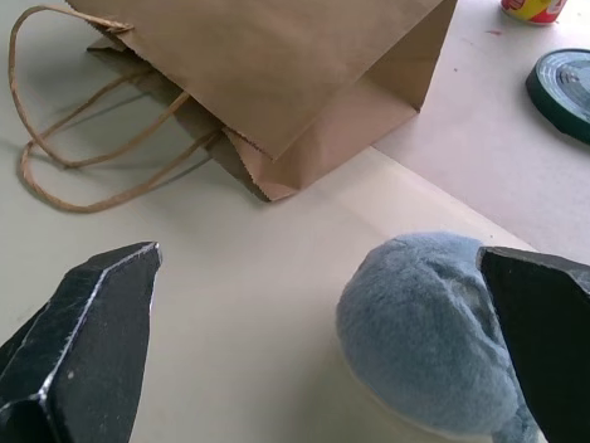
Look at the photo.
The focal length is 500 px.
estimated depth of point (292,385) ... 0.198 m
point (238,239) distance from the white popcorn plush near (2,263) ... not in frame
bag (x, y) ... (276,15)
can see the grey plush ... yes
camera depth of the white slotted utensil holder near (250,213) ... white slotted utensil holder not found
